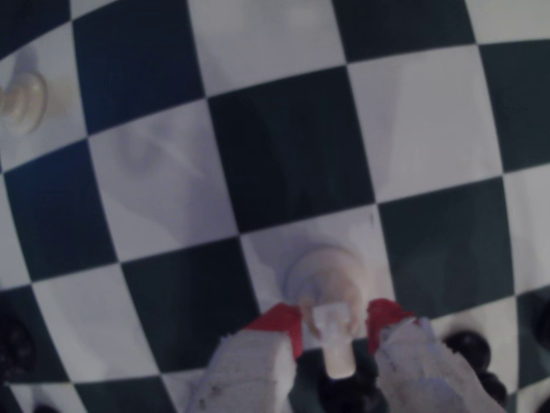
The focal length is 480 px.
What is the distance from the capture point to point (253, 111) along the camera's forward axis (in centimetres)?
12.0

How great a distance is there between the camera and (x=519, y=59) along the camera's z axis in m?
0.11

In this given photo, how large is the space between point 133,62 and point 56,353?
0.10 m

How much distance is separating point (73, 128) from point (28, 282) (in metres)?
0.05

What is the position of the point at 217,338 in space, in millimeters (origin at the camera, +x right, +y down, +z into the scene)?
(-17, 38, 131)

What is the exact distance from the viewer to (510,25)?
111mm

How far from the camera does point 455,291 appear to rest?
0.13m

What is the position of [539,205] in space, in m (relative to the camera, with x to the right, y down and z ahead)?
(0.076, -0.001, 0.120)

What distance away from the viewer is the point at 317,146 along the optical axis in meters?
0.12

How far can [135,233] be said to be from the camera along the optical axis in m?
0.13

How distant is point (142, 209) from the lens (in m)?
0.12

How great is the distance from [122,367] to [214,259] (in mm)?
50

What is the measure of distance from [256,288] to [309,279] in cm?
1.7

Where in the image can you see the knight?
(332, 290)

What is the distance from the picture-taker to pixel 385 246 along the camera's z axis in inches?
4.90
